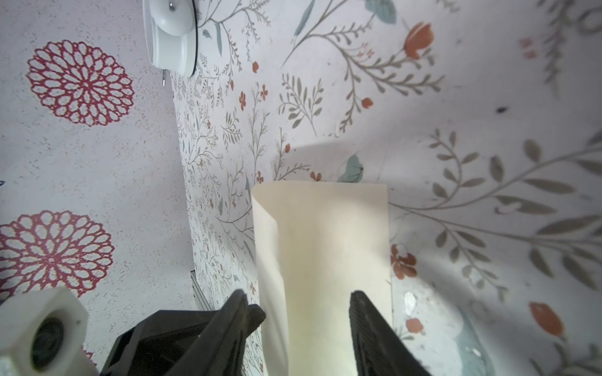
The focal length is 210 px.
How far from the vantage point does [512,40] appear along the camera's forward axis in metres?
0.066

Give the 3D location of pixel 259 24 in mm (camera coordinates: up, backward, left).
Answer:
(125, -176, 34)

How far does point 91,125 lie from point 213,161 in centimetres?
39.5

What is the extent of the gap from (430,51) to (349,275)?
4.54 inches

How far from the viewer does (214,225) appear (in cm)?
36.7

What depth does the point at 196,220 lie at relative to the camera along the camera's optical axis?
48.6cm

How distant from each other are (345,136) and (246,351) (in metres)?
0.347

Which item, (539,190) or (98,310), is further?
(98,310)

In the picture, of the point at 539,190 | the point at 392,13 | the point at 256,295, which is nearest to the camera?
the point at 539,190

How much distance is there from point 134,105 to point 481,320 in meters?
0.703

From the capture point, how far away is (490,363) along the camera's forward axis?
0.081m

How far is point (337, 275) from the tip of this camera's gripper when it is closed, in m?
0.050

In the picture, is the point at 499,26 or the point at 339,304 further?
the point at 339,304

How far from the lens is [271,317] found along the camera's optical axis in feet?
0.523

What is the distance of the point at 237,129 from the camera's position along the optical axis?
24.0cm

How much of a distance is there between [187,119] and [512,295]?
0.496 metres

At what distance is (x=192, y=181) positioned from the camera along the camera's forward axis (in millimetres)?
464

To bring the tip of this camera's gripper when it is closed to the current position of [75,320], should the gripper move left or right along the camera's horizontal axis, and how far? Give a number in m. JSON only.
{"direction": "left", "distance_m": 0.111}

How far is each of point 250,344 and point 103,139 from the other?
1.792ft

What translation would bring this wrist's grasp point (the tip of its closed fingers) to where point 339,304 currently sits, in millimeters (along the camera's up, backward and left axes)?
(-25, -45, -27)

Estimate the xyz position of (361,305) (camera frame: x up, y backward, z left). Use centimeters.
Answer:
(-4.5, -8.2, -2.4)

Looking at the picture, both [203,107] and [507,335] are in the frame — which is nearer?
[507,335]

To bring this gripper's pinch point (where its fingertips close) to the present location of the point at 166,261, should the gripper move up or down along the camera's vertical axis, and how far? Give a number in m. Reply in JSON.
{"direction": "down", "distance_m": 0.161}

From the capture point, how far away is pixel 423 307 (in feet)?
0.325

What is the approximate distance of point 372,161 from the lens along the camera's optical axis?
110 mm

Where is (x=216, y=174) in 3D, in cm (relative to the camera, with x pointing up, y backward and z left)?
(1.2, -32.3, 12.8)

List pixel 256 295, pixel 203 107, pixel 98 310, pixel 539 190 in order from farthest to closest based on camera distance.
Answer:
pixel 98 310
pixel 203 107
pixel 256 295
pixel 539 190
